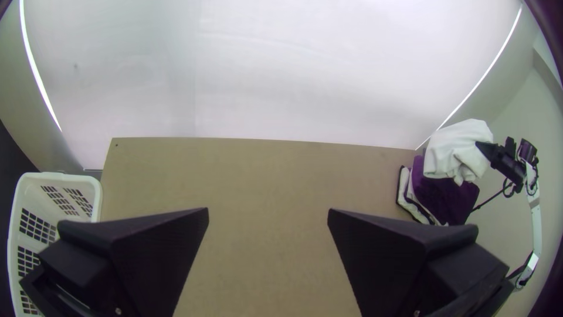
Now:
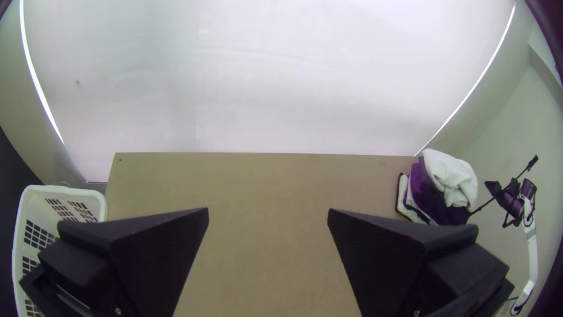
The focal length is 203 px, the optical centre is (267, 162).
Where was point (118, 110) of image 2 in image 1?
[116, 95]
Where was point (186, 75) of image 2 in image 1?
[186, 60]
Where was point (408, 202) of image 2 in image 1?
[409, 195]
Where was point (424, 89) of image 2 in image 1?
[427, 83]
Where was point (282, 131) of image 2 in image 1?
[283, 119]
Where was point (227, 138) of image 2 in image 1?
[226, 125]
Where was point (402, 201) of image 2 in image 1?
[402, 194]
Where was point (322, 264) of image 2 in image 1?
[321, 256]
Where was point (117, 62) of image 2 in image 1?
[116, 47]
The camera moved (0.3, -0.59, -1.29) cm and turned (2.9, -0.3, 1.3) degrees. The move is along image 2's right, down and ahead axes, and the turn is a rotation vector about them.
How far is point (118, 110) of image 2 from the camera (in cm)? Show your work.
Same point in image 1: (116, 95)
Lens distortion: too large to triangulate
Depth ≈ 50.5 cm
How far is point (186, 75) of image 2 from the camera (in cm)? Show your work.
Same point in image 1: (186, 60)
Lens distortion: too large to triangulate
Depth ≈ 49.5 cm
